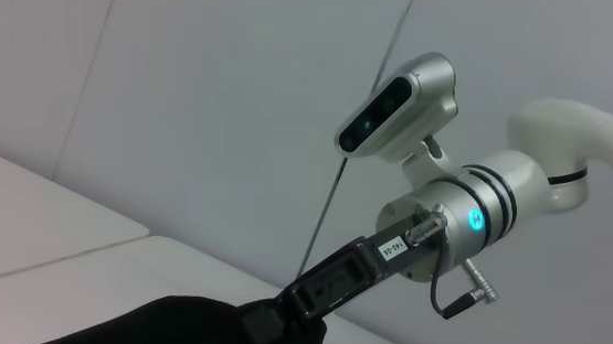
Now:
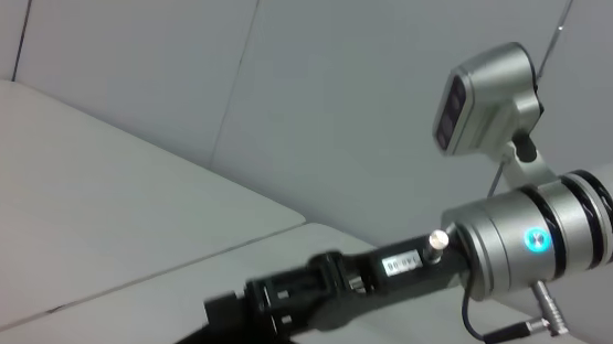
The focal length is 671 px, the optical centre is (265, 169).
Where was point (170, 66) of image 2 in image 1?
[15, 72]
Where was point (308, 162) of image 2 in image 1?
[156, 175]
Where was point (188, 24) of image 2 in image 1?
[36, 30]
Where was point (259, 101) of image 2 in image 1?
[108, 112]
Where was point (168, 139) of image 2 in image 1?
[10, 147]
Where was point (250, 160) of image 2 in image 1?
[96, 171]
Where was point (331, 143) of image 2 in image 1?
[180, 157]
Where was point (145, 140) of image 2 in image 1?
out of view
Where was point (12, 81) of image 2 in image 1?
out of view
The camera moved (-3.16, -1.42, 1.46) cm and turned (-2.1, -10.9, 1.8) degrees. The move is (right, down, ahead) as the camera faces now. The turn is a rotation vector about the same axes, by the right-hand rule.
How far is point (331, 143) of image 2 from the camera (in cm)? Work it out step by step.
In image 1: (180, 157)
Lens distortion: small
Corrected for the turn = (180, 157) rotated by (2.1, 10.9, -1.8) degrees = (307, 133)
Parallax in x = 307 - 331 = -24 px
Pixels from centre = 307 - 265 = 42 px
Depth = (focal length * move right - pixels from centre * move ahead) / parallax = (671 * (-3.16) - 42 * 1.46) / (-24) = (-2120.36 - 61.32) / (-24) = -2181.68 / (-24) = 90.9 cm
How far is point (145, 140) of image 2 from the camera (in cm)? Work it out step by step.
In image 1: out of view, so can't triangulate
Depth by eye ~ 102.7 cm
